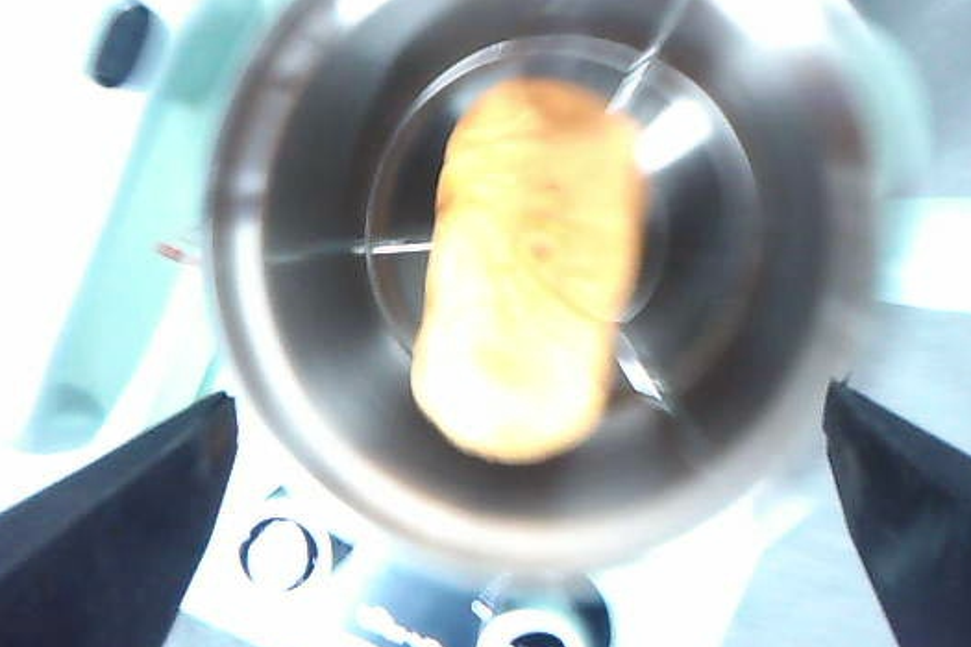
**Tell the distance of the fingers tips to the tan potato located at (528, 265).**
approximately 7cm

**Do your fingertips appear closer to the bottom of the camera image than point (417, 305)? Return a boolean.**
true

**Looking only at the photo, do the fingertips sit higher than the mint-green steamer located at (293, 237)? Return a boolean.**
false

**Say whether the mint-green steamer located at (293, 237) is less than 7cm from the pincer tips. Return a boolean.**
false

